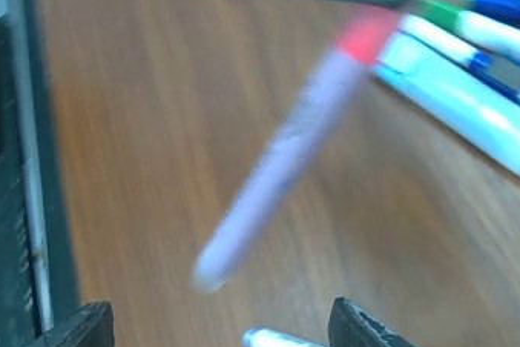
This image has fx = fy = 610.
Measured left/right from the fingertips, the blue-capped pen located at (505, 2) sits 127 mm to the right.
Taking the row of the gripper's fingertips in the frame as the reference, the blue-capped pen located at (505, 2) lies above it.
